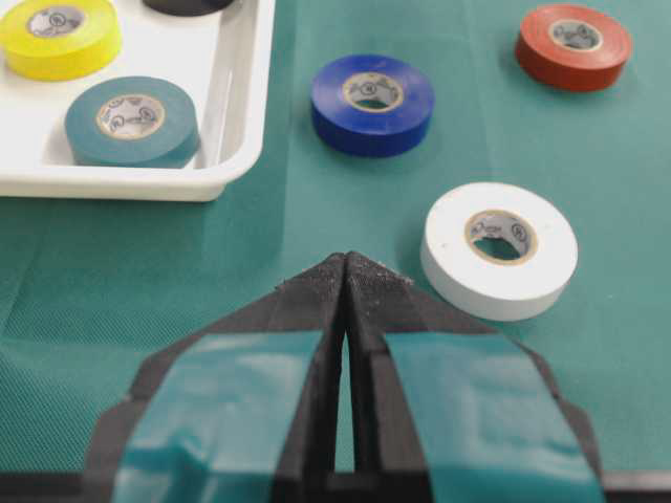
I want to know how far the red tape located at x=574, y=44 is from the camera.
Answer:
41.0cm
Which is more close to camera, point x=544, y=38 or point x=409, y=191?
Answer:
point x=409, y=191
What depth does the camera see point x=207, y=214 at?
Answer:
32.5cm
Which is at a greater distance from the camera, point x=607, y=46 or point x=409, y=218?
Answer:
point x=607, y=46
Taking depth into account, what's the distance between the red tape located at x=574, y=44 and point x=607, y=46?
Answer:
2.0cm
